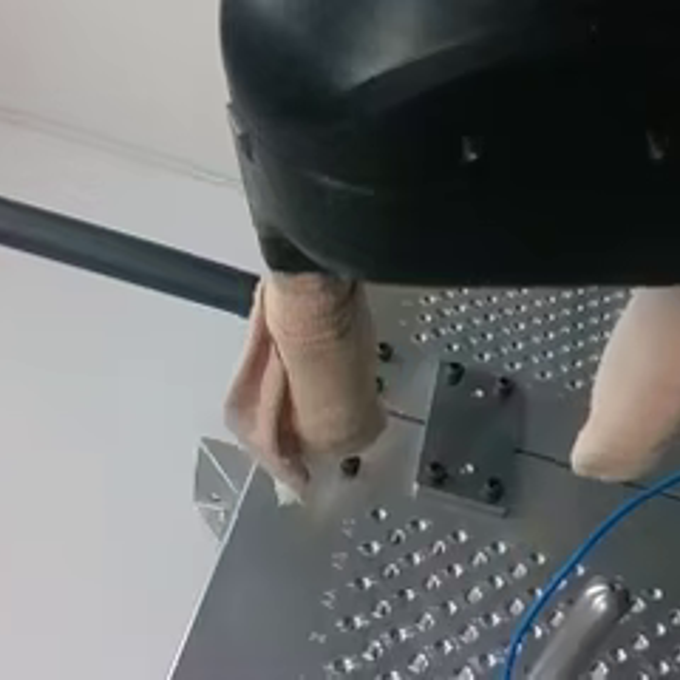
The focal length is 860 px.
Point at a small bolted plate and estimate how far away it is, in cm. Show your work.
Pixel: (471, 449)
Opposite edges: (425, 428), (522, 447)
Size in pixels = √((522 - 425)² + (447 - 428)²) = 99 px
Actual size ≈ 5.6 cm
Distance = focal length × actual size / size in pixels = 860 × 5.6 / 99 = 48.6 cm
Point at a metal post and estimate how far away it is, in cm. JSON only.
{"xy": [582, 624], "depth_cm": 21.7}
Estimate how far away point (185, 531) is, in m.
1.156
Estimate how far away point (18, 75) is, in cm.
168.7
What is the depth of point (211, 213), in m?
1.689
